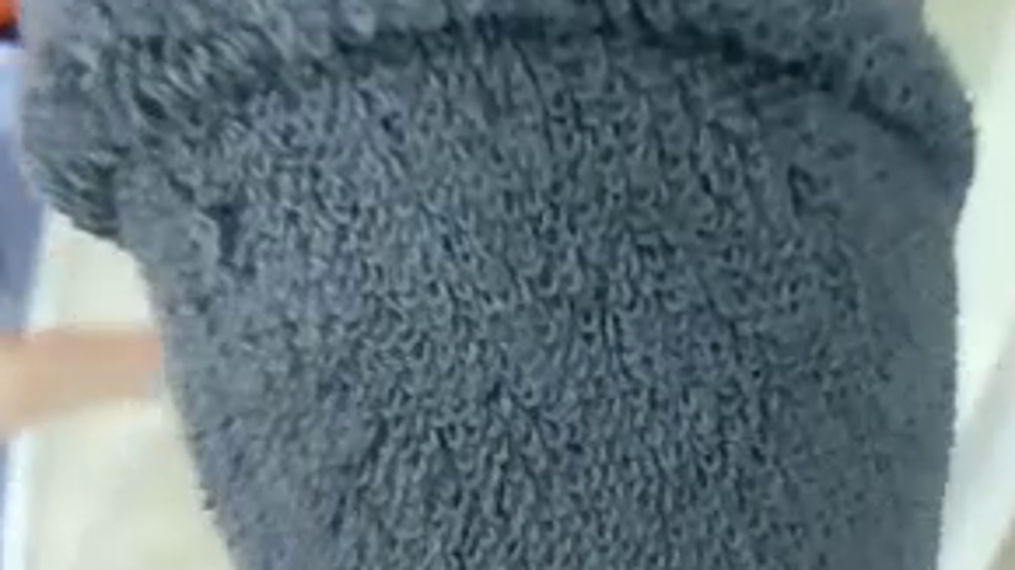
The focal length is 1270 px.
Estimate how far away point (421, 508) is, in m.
0.086
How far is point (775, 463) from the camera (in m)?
0.089
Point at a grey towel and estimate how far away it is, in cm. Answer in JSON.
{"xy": [537, 337], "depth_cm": 8.2}
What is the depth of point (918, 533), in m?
0.101
